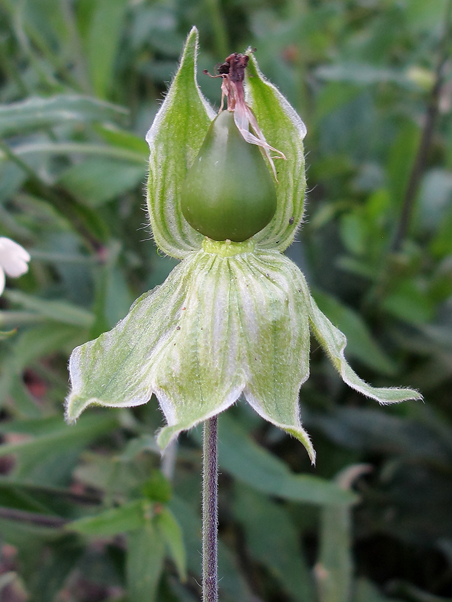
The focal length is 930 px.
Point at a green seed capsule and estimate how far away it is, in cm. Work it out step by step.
Location: (228, 185)
Endpoints: (224, 111), (230, 239)
Apparent span = sqrt((230 - 224)**2 + (239 - 111)**2) = 128 px
Physical span ~ 1.5 cm
Depth = focal length * physical span / apparent span = 930 * 1.5 / 128 = 10.9 cm
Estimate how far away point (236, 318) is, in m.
0.11
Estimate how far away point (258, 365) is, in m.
0.11
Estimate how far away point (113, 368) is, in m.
0.11
